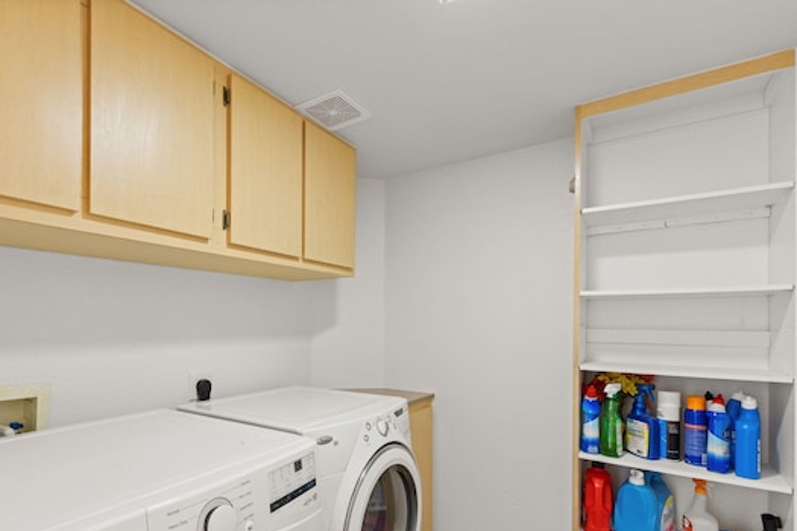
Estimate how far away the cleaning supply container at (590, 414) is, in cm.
176.9
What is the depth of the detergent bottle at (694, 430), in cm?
162.1
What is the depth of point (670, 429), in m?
1.681
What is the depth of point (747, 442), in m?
1.494
